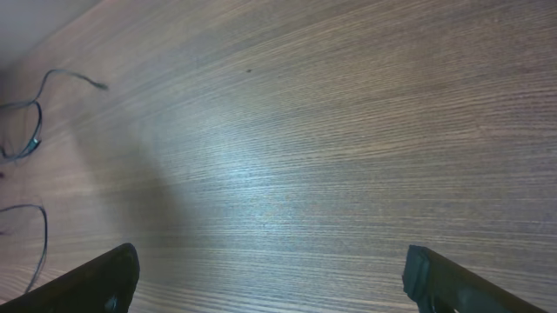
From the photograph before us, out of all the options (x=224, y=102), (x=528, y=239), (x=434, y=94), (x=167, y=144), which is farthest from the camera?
(x=167, y=144)

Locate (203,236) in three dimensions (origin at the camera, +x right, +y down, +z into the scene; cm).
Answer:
(-8.3, 9.2, 32.2)

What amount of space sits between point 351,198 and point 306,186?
4.4 cm

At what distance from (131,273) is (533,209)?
9.54 inches

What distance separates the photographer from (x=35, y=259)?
1.630 ft

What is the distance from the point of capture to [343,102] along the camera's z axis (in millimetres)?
270

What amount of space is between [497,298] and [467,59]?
224 millimetres

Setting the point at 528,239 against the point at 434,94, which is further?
the point at 434,94

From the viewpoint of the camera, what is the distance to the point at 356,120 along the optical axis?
261 mm

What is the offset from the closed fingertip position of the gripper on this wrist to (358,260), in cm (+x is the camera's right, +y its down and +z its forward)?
(7.0, 5.4, 14.3)

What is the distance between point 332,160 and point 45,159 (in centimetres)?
57.9

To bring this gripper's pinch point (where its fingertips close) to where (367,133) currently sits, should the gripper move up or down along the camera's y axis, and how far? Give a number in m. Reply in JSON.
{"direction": "up", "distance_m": 0.055}

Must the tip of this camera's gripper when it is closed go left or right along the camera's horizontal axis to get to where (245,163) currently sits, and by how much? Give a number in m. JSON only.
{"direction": "left", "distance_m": 0.033}

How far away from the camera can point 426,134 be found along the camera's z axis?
230 mm

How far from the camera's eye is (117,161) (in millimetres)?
431

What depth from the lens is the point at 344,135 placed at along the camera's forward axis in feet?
0.86

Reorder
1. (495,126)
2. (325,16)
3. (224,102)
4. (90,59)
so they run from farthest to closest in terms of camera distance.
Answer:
1. (90,59)
2. (224,102)
3. (325,16)
4. (495,126)

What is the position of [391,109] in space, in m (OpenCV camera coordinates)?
(0.101, -0.040, 0.247)

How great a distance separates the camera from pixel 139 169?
0.40 metres

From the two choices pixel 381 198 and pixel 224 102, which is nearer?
pixel 381 198

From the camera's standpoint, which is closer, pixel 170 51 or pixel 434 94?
pixel 434 94

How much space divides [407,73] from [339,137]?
8.1cm

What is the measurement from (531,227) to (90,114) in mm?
600

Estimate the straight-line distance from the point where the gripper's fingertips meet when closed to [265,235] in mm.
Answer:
195

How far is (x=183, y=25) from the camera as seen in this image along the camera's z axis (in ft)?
1.35

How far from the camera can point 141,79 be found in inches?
17.22

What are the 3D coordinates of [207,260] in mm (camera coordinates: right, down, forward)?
(-76, 117, 313)
